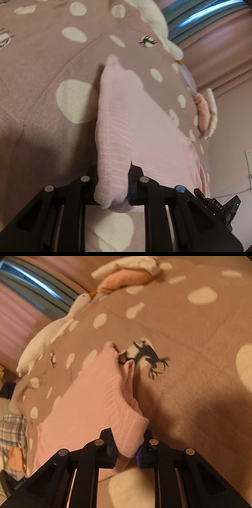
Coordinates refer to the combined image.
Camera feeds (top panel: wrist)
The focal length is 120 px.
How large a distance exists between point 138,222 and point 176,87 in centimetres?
55.7

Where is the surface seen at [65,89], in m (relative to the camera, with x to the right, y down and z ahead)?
(-0.080, -0.050, 0.140)

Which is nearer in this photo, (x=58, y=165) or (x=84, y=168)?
(x=58, y=165)

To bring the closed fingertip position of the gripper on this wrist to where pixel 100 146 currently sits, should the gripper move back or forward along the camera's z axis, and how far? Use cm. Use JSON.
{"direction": "back", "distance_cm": 3.6}

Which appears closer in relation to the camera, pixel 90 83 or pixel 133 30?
pixel 90 83

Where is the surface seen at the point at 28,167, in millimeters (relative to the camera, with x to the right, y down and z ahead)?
(-88, 38, 77)

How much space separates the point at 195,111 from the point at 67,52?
680mm

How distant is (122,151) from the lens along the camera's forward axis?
9.8 centimetres

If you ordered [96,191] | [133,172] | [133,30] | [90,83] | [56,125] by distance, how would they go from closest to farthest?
[96,191] → [133,172] → [56,125] → [90,83] → [133,30]

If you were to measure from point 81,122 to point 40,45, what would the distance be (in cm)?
16.2

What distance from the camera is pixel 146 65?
41.0 centimetres

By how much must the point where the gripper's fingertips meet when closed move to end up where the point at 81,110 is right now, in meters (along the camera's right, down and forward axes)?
(-0.047, -0.056, 0.018)

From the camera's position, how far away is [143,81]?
1.108 feet

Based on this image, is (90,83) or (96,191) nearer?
(96,191)

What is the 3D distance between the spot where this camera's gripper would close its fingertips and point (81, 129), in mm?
54

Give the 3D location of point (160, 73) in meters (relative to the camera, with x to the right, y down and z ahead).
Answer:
(0.153, -0.227, 0.465)

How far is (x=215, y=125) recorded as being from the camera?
1.912ft

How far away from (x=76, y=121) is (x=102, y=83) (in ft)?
0.23

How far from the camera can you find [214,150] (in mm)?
1035

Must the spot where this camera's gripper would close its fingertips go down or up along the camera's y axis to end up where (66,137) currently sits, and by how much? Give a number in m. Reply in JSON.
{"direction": "up", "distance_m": 0.023}

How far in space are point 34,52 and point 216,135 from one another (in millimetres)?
1585

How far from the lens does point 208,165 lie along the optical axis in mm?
648

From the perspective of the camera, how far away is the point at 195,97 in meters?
0.61

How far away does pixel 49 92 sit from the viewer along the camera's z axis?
12.1 cm

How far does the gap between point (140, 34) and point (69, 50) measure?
40.7cm

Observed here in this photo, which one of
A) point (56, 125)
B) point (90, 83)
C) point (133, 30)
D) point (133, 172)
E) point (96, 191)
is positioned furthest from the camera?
point (133, 30)

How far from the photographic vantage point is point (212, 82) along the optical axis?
118.5 centimetres
